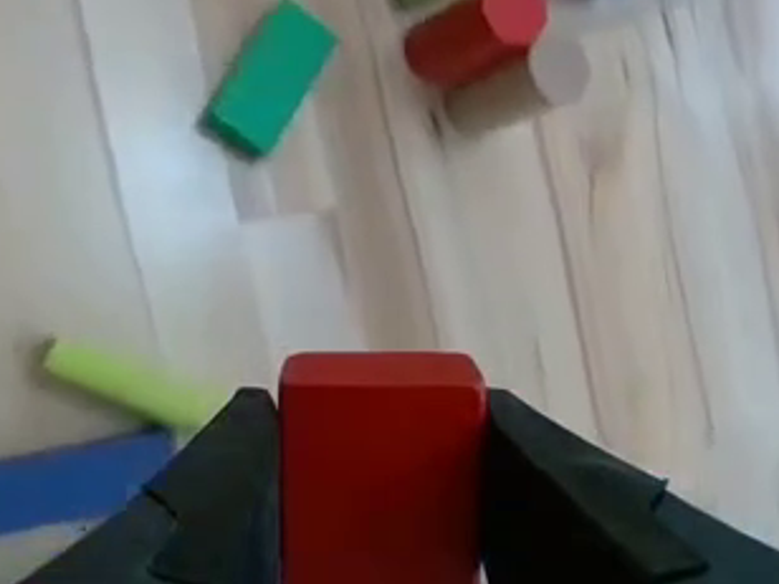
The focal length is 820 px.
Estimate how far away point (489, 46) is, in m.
0.32
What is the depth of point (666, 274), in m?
0.42
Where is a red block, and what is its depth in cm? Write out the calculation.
Pixel: (476, 36)
Endpoints: (458, 0), (499, 67)
Span in pixels = √((499 - 458)² + (67 - 0)²) = 79 px
Actual span ≈ 3.1 cm
Depth = focal length · actual span / span in pixels = 820 · 3.1 / 79 = 32.2 cm
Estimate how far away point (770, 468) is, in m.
0.44
